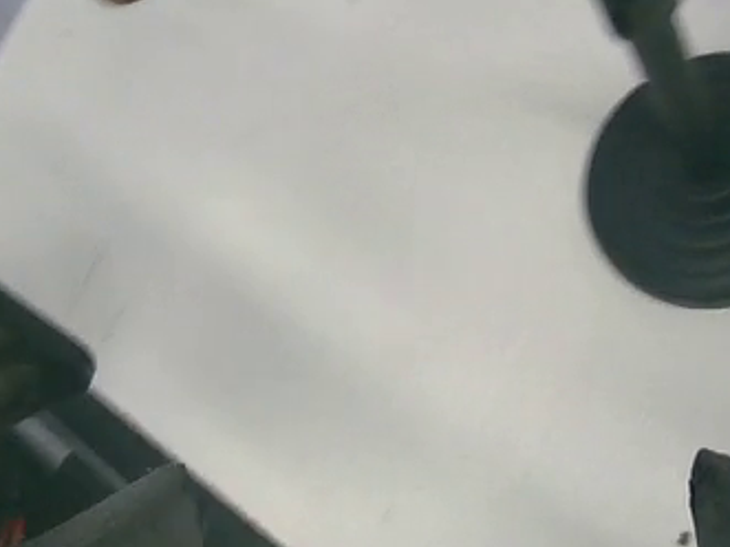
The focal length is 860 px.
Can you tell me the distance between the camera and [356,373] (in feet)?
1.408

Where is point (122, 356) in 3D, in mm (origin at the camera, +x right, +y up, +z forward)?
(-141, -50, 519)

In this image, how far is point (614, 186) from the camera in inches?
14.72

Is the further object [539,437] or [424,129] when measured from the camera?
[424,129]

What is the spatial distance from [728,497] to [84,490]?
443mm

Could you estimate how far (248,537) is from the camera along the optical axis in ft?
1.420

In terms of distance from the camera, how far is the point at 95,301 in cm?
54.5

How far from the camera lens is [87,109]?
0.606 meters

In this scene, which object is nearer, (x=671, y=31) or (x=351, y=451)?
(x=671, y=31)

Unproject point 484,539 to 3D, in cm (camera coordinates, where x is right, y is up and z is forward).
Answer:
(5.2, -11.7, 36.7)

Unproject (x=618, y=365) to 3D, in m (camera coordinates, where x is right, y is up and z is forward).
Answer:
(0.109, -0.039, 0.360)

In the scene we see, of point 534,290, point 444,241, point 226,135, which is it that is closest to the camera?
point 534,290

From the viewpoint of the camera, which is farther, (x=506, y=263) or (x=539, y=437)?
(x=506, y=263)

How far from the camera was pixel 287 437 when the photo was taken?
43.9cm

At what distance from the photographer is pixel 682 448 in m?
0.335

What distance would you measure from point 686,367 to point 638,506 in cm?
6.1

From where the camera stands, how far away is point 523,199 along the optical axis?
0.411m

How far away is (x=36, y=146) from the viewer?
62.3cm

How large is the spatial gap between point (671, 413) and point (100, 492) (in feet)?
1.056

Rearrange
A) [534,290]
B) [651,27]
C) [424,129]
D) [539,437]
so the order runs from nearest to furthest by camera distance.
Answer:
[651,27] → [539,437] → [534,290] → [424,129]

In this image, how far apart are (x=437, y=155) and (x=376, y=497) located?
6.85 inches

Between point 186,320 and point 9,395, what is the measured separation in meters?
0.250

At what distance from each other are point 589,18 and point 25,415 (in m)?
0.313
